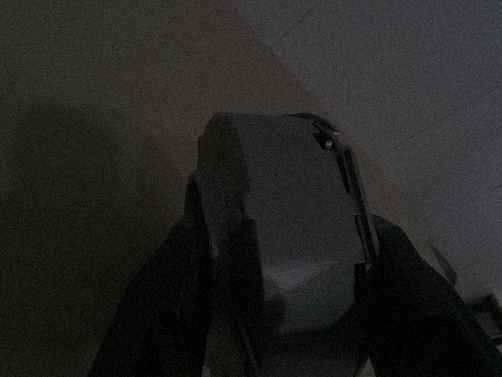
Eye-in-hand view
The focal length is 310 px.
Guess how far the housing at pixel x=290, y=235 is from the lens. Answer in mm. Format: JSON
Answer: {"value_mm": 68}
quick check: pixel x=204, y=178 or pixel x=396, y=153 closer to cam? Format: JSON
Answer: {"value": "pixel x=204, y=178"}
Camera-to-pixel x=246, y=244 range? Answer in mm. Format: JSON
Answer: {"value_mm": 69}
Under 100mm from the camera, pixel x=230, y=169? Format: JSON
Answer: {"value": true}
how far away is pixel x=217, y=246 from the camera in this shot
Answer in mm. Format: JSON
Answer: {"value_mm": 73}
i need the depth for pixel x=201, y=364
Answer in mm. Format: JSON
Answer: {"value_mm": 67}
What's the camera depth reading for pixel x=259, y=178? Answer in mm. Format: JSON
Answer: {"value_mm": 72}
